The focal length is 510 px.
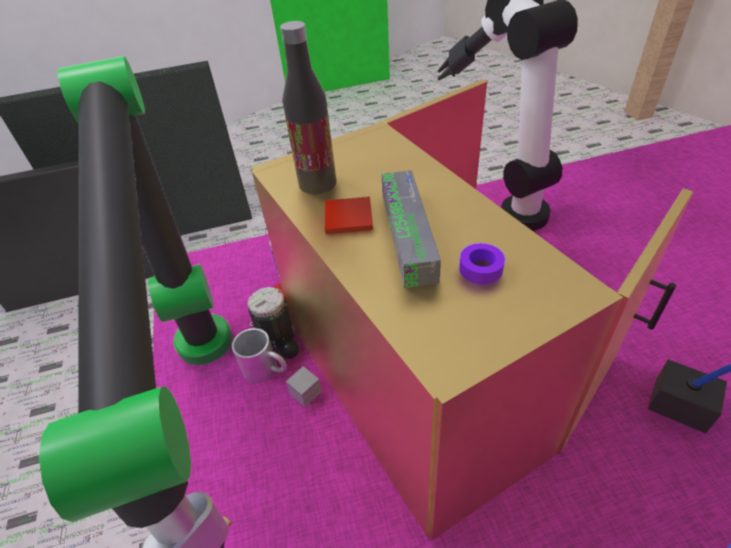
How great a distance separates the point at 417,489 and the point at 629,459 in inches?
15.32

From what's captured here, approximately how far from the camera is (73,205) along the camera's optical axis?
77.39 inches

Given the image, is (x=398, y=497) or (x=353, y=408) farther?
(x=353, y=408)

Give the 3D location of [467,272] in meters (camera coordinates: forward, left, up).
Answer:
(0.605, -0.122, 0.002)

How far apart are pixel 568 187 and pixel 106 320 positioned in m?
1.233

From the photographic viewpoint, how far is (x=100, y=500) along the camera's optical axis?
0.416 meters

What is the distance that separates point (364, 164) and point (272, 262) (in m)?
0.513

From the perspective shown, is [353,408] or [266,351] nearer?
[353,408]

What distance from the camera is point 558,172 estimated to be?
1184mm

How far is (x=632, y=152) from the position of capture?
1.481 metres

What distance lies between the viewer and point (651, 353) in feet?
3.235

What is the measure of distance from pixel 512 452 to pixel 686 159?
1.168 meters

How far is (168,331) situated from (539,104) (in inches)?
37.02

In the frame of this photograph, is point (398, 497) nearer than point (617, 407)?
Yes

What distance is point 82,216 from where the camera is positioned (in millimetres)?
594

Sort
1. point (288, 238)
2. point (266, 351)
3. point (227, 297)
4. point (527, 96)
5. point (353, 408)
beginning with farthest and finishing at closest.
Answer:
point (227, 297)
point (527, 96)
point (266, 351)
point (353, 408)
point (288, 238)

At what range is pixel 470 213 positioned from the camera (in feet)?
2.310

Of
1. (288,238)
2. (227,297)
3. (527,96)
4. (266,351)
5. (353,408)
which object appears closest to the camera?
(288,238)

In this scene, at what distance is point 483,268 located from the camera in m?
0.598

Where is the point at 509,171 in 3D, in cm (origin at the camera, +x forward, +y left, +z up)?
(120.4, -34.3, 24.5)

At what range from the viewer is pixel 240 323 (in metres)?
1.110

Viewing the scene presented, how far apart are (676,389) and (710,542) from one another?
22.8cm

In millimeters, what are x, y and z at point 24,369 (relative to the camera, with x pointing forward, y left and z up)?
(1976, 1335, -374)
